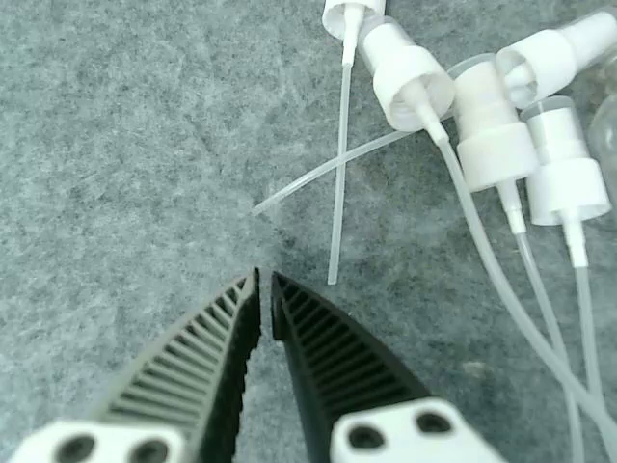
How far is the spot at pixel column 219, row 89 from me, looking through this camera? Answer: approx. 15.9 centimetres
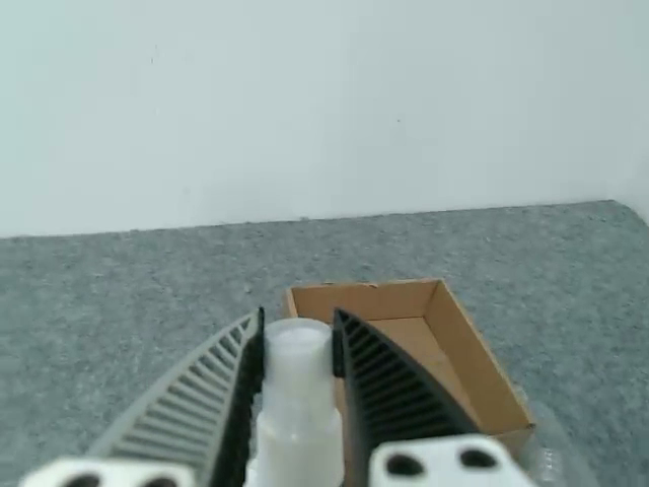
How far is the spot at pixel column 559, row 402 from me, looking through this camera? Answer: approx. 36.7 centimetres
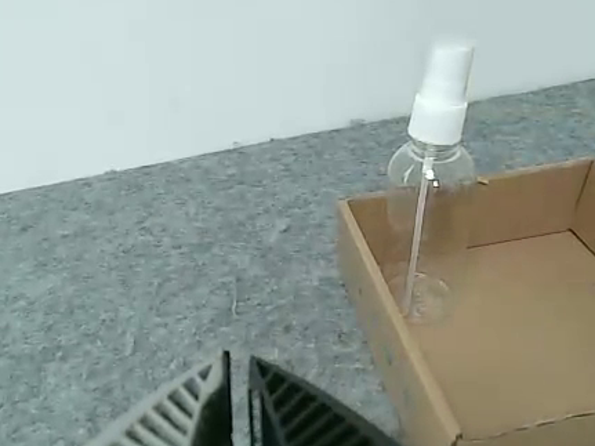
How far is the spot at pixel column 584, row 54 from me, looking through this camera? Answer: approx. 52.4 centimetres
